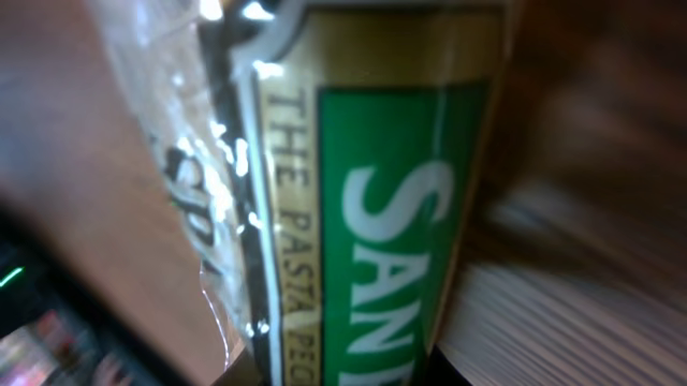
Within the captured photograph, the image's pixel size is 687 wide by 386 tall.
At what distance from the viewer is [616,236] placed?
0.077 m

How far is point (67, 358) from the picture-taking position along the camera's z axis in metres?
0.326

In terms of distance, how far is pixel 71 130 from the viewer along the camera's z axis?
19.6cm

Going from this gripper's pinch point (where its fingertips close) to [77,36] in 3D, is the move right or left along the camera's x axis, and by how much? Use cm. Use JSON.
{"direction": "left", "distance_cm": 11.5}

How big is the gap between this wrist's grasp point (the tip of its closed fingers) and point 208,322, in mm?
162

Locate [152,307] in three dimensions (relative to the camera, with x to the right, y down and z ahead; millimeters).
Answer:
(-142, 88, 262)

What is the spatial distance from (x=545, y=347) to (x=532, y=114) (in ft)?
0.222

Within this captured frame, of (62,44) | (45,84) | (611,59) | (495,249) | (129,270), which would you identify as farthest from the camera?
(129,270)

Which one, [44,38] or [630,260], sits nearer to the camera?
[630,260]

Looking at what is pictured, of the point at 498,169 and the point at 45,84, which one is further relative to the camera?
the point at 45,84

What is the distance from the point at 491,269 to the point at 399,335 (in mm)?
50

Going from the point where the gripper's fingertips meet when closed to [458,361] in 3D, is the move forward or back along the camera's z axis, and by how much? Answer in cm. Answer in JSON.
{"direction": "forward", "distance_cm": 2.3}

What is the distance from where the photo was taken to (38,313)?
333mm

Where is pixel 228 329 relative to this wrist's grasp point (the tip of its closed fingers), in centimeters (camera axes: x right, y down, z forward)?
(-6.9, 5.1, 12.0)

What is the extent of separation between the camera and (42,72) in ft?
0.597

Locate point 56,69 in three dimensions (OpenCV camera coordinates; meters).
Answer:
(-0.143, -0.062, 0.173)

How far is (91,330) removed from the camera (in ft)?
1.067

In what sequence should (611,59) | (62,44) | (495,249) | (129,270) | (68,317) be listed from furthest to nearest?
(68,317) → (129,270) → (62,44) → (495,249) → (611,59)

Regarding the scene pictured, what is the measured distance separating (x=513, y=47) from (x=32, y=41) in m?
0.219

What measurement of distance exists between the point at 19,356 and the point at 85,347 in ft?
0.199

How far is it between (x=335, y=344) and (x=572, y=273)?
2.58 inches

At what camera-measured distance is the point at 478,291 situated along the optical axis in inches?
4.00

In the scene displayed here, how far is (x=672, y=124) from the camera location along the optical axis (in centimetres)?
6.4

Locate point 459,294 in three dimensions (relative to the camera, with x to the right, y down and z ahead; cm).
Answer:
(3.6, 3.1, 10.6)

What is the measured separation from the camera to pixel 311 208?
5.1 centimetres
